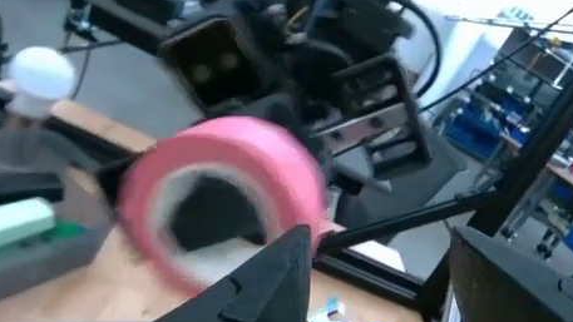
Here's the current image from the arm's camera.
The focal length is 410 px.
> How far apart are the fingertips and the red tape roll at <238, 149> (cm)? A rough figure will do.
around 5 cm
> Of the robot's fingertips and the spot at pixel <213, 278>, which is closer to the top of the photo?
the robot's fingertips
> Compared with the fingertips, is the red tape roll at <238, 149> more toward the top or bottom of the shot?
top
